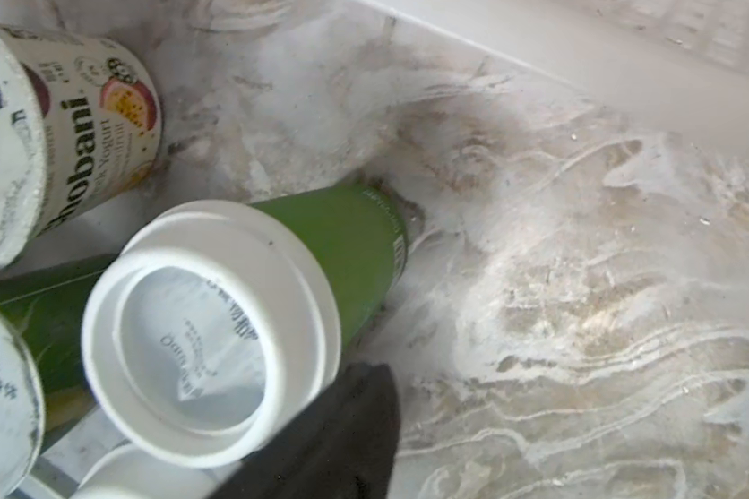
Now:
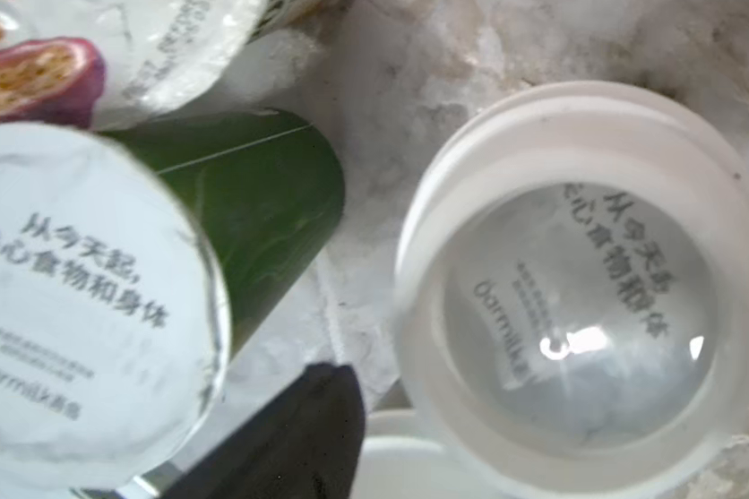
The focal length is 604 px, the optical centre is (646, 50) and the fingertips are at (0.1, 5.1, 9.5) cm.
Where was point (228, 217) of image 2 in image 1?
[50, 323]
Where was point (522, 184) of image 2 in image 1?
[138, 276]
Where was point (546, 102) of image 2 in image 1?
[167, 218]
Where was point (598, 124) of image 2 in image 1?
[178, 229]
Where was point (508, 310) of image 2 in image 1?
[185, 351]
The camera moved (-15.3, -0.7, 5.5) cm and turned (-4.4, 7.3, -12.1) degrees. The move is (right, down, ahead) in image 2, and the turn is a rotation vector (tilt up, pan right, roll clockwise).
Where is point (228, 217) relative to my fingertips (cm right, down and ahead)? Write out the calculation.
In image 1: (50, 323)
Lens distortion: small
Without the rotation = (50, 323) rotated by (4.4, -7.3, 12.1) degrees = (-153, 152)
Shift in x = -153 - 228 = -381 px
Pixels from centre = -153 - 646 = -799 px
Depth = (focal length * move right - pixels from centre * move ahead) / shift = (604 * (-15.3) - (-799) * 5.5) / (-381) = (-9241.2 - (-4394.5)) / (-381) = -4846.7 / (-381) = 12.7 cm
Right of the camera: about -8.8 cm
Down from the camera: about 3.3 cm
From the fingertips = (right, down, depth) - fingertips = (-8.8, 3.3, 12.7) - (0.1, 5.1, 9.5) = (-8.9, -1.8, 3.2) cm
Would closing now pinch that exact spot? no
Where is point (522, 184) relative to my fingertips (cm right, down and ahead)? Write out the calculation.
In image 1: (138, 276)
Lens distortion: small
Without the rotation = (138, 276) rotated by (4.4, -7.3, 12.1) degrees = (-34, 120)
Shift in x = -34 - 522 = -556 px
Pixels from centre = -34 - 646 = -680 px
Depth = (focal length * move right - pixels from centre * move ahead) / shift = (604 * (-15.3) - (-680) * 5.5) / (-556) = (-9241.2 - (-3740)) / (-556) = -5501.2 / (-556) = 9.9 cm
Right of the camera = (x - centre x) * depth / focal length = (522 - 646) * 9.9 / 604 = -2.0 cm
Down from the camera = (y - centre y) * depth / focal length = (184 - 50) * 9.9 / 604 = 2.2 cm
From the fingertips = (right, down, depth) - fingertips = (-2.0, 2.2, 9.9) - (0.1, 5.1, 9.5) = (-2.1, -2.9, 0.4) cm
Would closing now pinch that exact spot? no
